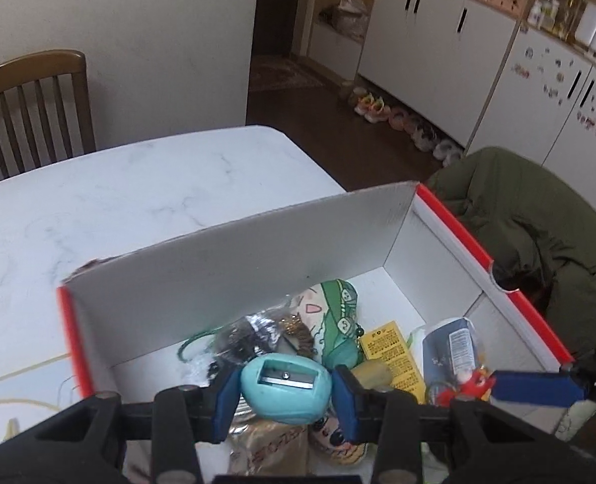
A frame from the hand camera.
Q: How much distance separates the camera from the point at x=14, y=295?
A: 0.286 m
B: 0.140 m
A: A
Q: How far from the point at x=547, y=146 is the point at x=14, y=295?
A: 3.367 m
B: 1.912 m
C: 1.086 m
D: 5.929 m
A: B
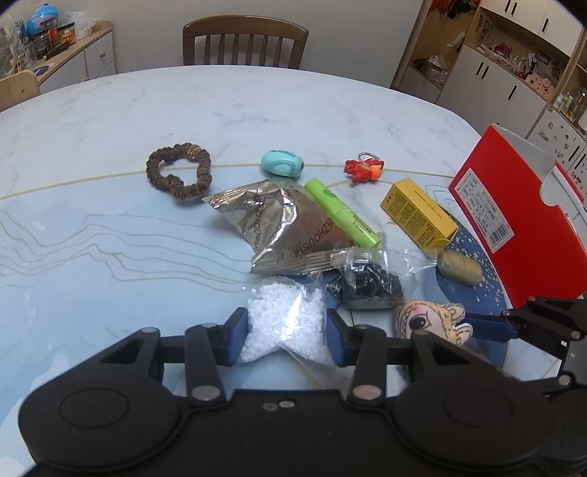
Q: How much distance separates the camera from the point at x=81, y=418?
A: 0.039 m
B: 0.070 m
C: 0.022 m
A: A
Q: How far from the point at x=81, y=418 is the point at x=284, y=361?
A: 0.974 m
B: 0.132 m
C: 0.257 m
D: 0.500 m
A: B
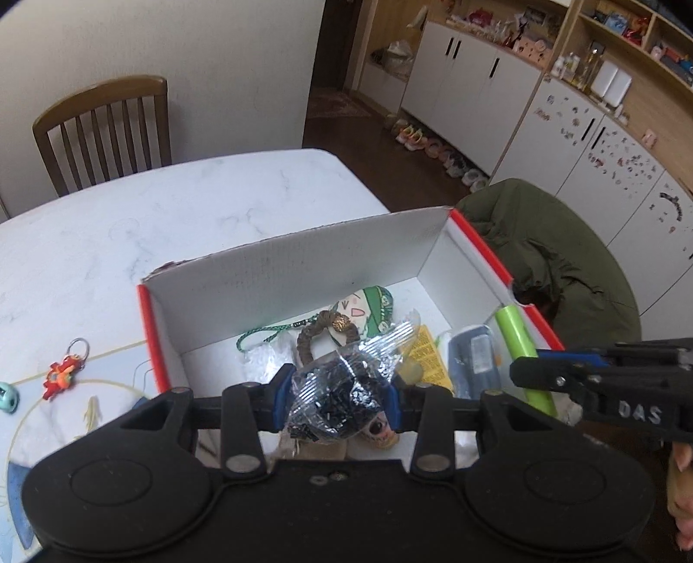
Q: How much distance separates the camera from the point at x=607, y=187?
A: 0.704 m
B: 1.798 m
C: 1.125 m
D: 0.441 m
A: C
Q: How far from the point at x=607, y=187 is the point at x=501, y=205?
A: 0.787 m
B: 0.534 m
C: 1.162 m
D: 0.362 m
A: C
